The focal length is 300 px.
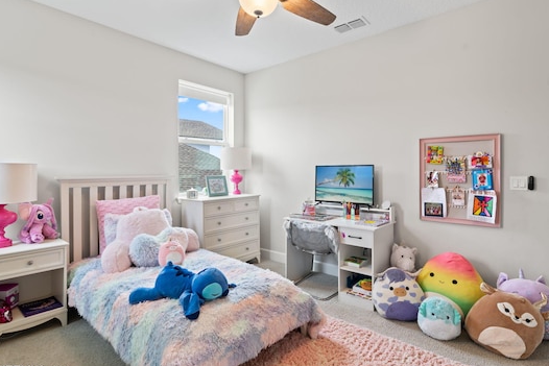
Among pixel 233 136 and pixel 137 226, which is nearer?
pixel 137 226

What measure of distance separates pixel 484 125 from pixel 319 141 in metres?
1.68

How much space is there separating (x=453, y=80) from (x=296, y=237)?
2078 millimetres

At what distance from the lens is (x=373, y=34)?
10.1 feet

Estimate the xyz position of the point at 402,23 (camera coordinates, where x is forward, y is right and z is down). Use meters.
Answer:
(2.81, 1.24, -1.55)

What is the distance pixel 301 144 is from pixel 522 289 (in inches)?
99.3

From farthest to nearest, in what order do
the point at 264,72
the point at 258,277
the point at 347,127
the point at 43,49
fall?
the point at 264,72
the point at 347,127
the point at 43,49
the point at 258,277

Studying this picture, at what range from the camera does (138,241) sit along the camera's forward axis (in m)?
2.49

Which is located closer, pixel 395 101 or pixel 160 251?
pixel 160 251

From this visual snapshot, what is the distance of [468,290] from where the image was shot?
230cm

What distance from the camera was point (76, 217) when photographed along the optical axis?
2.79 m

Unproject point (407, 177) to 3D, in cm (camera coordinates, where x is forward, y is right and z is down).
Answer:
(292, 131, -6)

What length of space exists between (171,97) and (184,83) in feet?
1.00

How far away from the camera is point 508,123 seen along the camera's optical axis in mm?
2361

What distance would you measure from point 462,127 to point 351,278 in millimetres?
1754

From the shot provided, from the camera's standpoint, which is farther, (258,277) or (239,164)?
(239,164)

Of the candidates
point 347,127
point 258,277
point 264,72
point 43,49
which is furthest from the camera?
point 264,72

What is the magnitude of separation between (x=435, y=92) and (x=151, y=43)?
297 centimetres

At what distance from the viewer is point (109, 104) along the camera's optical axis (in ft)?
9.97

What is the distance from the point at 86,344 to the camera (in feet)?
7.41

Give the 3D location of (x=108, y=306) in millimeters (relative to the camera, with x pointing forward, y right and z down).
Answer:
(2011, -1044, 771)

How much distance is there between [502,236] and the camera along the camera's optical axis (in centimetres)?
243

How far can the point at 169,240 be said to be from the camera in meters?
2.59
